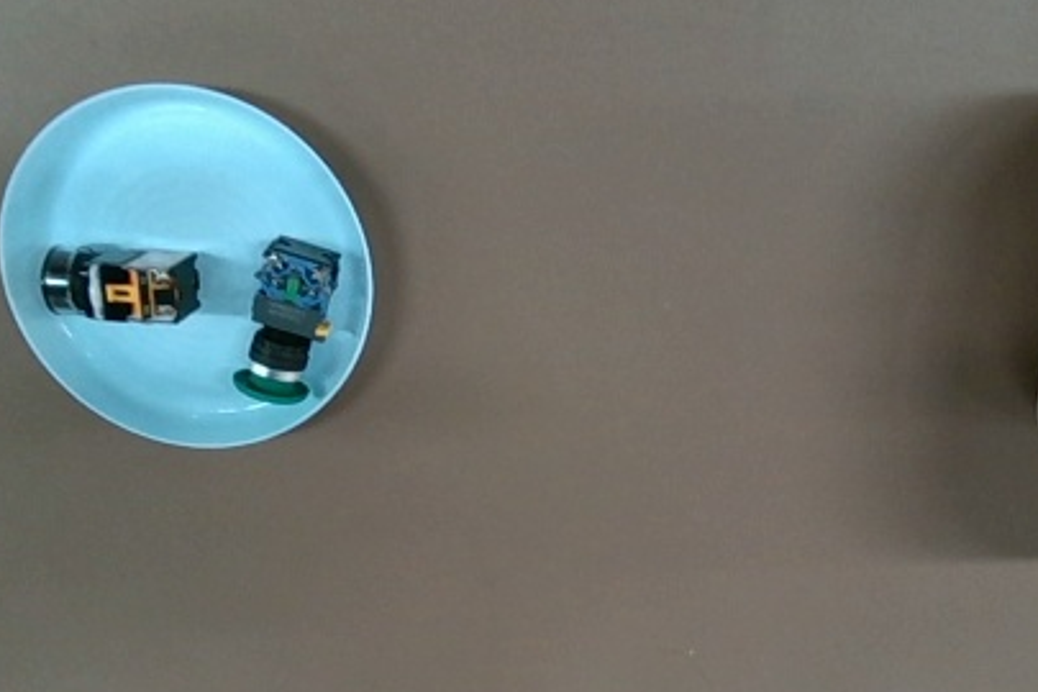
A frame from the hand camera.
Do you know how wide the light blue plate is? approximately 18.5 cm
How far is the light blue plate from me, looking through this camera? approximately 48.7 cm
